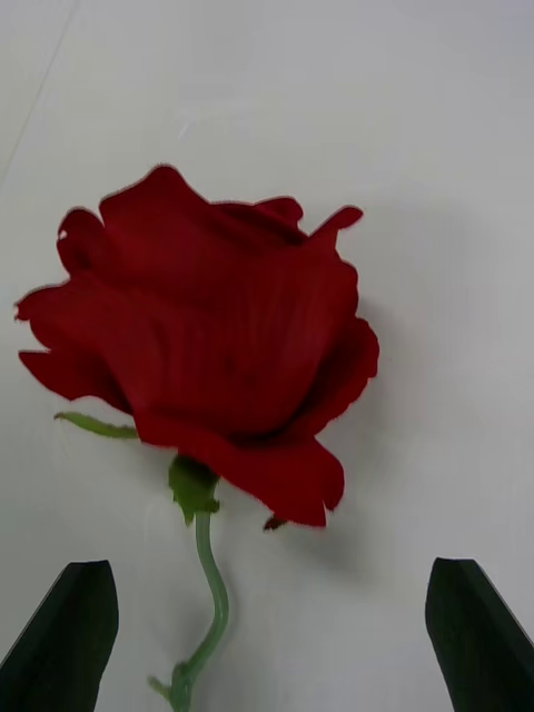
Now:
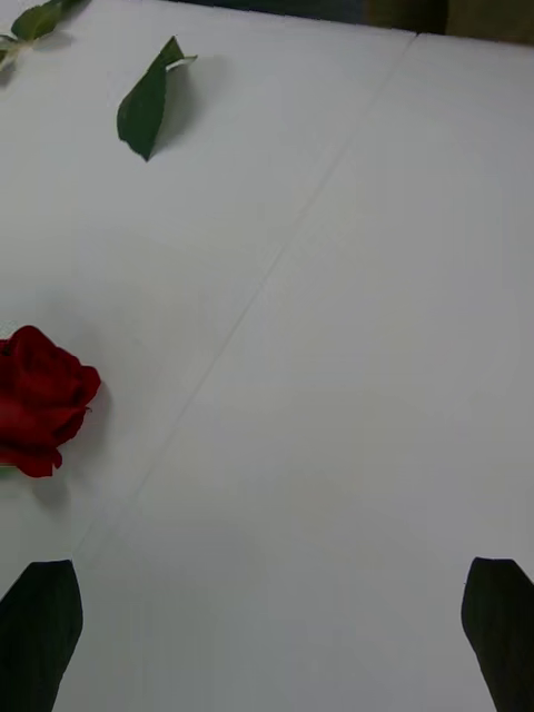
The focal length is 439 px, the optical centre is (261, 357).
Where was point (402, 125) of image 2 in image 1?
out of view
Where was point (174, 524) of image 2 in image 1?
out of view
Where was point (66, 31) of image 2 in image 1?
out of view
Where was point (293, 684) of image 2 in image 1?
out of view
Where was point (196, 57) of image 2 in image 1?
out of view
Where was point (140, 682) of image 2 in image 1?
out of view
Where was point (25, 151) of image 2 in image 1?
out of view
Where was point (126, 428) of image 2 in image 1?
out of view
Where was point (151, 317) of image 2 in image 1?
out of view
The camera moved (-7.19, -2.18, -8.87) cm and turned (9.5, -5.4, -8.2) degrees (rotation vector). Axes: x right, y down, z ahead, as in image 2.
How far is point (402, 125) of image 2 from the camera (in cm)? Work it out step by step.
In image 1: out of view, so can't triangulate
Depth ~ 30.4 cm
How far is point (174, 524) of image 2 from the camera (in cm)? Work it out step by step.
In image 1: out of view, so can't triangulate
Depth ~ 25.7 cm
